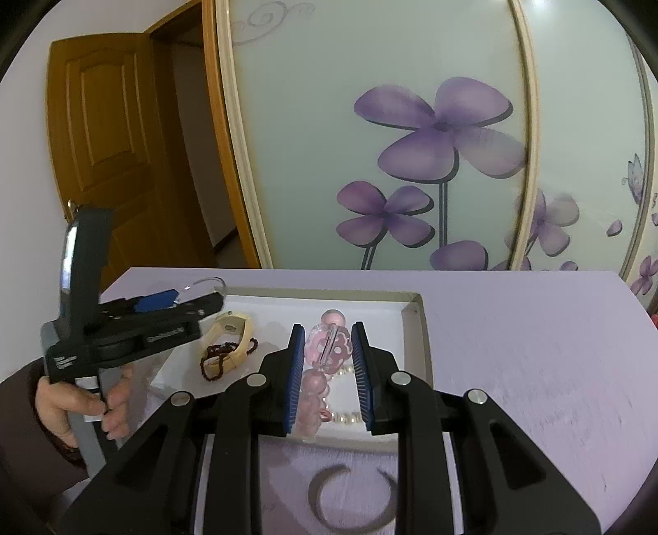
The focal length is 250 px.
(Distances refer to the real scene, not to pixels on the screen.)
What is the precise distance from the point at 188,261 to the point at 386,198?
1.533m

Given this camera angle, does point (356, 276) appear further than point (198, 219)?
No

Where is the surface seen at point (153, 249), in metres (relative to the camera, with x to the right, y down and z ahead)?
(-1.080, -0.110, 1.290)

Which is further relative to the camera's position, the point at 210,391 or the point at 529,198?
the point at 529,198

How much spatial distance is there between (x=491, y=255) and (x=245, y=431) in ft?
2.667

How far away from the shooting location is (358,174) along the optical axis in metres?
0.631

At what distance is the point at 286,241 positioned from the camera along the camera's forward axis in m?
0.786

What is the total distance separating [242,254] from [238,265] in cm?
18.5

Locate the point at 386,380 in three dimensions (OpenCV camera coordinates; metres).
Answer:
(0.019, 0.037, 0.075)

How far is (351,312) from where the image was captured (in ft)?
1.027

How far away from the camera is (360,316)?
30.5cm

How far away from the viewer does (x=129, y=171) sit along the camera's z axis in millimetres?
1047

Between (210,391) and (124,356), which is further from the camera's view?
(210,391)

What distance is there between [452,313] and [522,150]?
557 millimetres

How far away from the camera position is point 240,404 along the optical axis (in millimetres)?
61

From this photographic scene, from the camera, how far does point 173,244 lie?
147.9 cm

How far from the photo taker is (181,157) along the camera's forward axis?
1.489 meters
